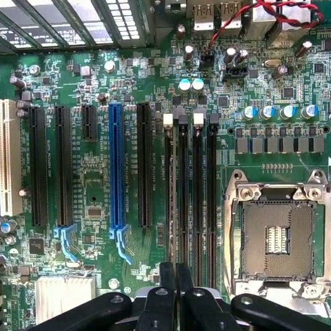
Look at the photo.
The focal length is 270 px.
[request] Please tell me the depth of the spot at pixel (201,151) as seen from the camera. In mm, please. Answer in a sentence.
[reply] The spot at pixel (201,151) appears at a camera distance of 199 millimetres.
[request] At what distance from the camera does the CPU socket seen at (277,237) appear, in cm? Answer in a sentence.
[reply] The distance between the lens and the CPU socket seen at (277,237) is 20.0 centimetres.
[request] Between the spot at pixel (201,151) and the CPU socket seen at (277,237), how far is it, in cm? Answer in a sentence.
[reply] The vector from the CPU socket seen at (277,237) to the spot at pixel (201,151) has a length of 8.4 centimetres.
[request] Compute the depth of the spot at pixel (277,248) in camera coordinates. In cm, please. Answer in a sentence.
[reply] The spot at pixel (277,248) is at a depth of 20.0 centimetres.
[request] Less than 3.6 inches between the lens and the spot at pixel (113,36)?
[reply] no
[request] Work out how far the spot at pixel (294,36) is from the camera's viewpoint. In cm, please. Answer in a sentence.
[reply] The distance from the camera to the spot at pixel (294,36) is 18.0 centimetres.
